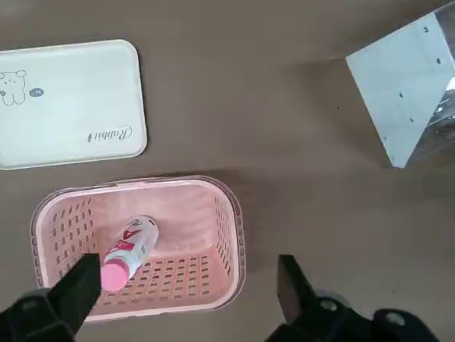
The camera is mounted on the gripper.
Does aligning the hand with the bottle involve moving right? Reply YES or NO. NO.
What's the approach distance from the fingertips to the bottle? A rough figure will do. 26cm.
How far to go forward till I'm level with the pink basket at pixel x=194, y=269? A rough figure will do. 36cm.
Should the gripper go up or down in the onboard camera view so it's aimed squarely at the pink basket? Down.
